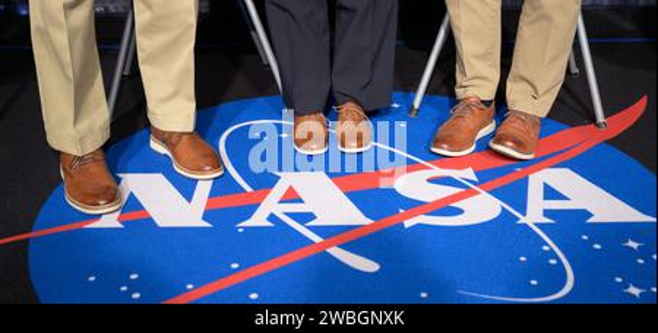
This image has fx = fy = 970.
What size is the pant cuff at pixel 79,140 along its longest edge, in centimeters?
Answer:
It's 18cm long.
How far off is the brown leather shoe at pixel 187,154 from the pant cuff at pixel 79,140, in centimeters?
Answer:
Straight line: 35cm.
